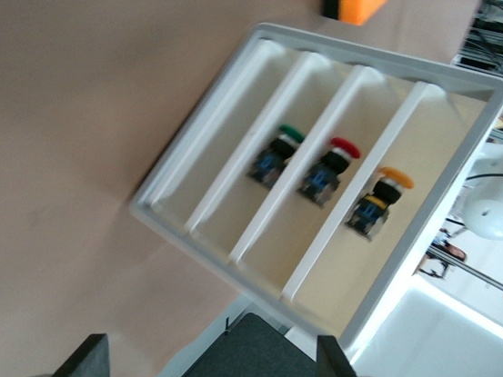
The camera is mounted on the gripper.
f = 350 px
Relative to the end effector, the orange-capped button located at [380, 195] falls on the right.
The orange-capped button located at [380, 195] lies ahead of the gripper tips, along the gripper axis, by 219 mm.
